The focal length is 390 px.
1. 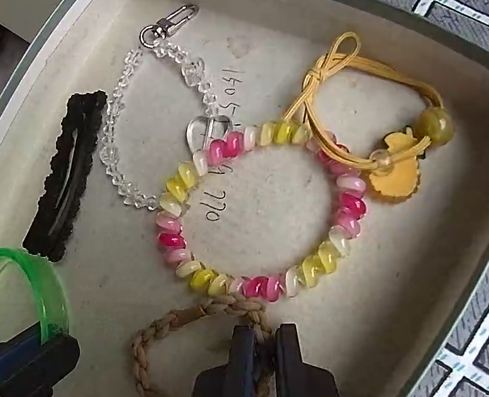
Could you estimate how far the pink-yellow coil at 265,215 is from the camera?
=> 13.7 cm.
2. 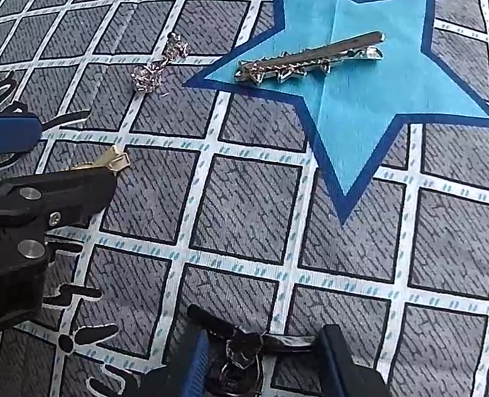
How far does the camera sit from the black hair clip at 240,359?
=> 12.0 cm.
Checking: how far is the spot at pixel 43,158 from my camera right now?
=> 16.4 cm.
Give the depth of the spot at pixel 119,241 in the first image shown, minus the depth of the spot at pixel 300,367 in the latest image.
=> 3.5 cm.
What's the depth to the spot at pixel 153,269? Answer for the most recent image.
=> 13.8 cm.
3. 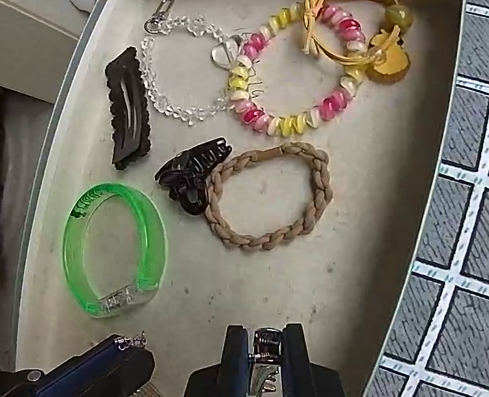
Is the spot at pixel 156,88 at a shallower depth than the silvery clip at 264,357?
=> Nope.
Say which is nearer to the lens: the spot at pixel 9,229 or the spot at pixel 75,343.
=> The spot at pixel 75,343.
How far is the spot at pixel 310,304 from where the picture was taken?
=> 16.4 cm.
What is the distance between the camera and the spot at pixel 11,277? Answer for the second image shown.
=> 7.5 cm.
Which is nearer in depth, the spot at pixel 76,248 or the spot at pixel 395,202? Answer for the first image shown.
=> The spot at pixel 395,202.
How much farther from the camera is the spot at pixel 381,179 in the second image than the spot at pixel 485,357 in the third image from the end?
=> 3.3 cm.
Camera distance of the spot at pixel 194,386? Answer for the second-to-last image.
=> 8.9 cm.
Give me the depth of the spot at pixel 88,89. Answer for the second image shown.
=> 17.2 cm.
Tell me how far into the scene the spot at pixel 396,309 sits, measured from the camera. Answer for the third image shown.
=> 11.8 cm.
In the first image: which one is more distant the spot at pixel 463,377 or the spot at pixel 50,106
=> The spot at pixel 50,106.
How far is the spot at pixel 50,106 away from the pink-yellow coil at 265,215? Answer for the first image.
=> 14.0 cm.
